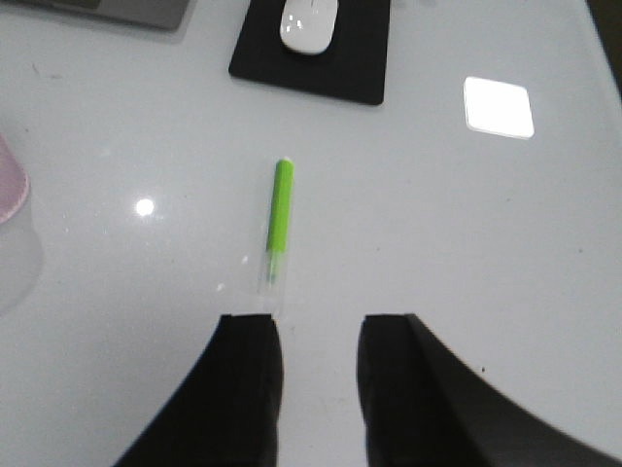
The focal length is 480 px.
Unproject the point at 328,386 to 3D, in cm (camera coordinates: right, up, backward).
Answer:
(1.4, -11.9, -34.7)

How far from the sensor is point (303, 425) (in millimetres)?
332

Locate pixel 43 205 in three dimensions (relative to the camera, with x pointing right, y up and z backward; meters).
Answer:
(-0.212, 0.013, -0.386)

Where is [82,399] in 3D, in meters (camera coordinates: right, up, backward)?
(-0.150, -0.118, -0.321)

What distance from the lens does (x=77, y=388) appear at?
1.063 ft

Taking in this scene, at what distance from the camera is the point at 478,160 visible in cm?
47.9

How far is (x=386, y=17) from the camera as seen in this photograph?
1.874ft

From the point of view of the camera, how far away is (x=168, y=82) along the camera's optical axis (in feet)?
1.547

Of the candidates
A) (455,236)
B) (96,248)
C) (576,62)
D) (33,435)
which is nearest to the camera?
(33,435)

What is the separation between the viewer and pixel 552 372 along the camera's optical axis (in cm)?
37.9

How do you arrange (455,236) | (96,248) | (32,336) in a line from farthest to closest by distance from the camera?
1. (455,236)
2. (96,248)
3. (32,336)

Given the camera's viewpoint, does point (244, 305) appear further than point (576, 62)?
No

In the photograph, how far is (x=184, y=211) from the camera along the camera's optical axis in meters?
0.402

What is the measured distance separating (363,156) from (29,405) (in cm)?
33.2

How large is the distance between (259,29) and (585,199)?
380mm

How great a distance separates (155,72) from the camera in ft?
1.558

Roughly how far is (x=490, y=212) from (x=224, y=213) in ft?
0.802

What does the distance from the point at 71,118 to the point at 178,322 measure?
0.714 ft

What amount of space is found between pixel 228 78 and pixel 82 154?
0.160m

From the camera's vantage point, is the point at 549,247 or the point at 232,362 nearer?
the point at 232,362

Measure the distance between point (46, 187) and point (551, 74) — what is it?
54.5 cm

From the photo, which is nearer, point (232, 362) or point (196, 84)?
point (232, 362)

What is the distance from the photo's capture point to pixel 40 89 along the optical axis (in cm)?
44.4
